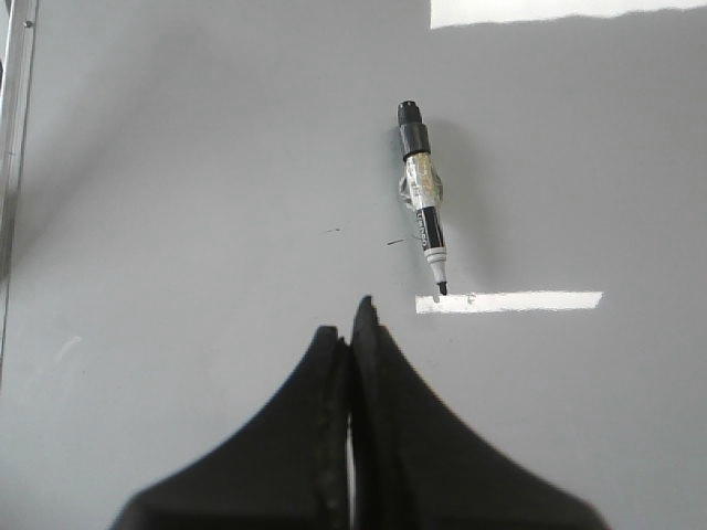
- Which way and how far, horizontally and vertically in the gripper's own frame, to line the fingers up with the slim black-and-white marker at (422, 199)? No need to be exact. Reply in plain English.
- To line the gripper up with the slim black-and-white marker at (422, 199) in its own frame, it should move 5 centimeters to the right and 3 centimeters down.
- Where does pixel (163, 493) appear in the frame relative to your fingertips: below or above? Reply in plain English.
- Pixel (163, 493) appears below the fingertips in the frame.
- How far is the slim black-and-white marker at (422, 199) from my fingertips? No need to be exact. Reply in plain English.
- The slim black-and-white marker at (422, 199) sits 25 centimeters from the gripper's fingertips.
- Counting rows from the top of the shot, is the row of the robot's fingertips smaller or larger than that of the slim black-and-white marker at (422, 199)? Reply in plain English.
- The row number is larger for the robot's fingertips.
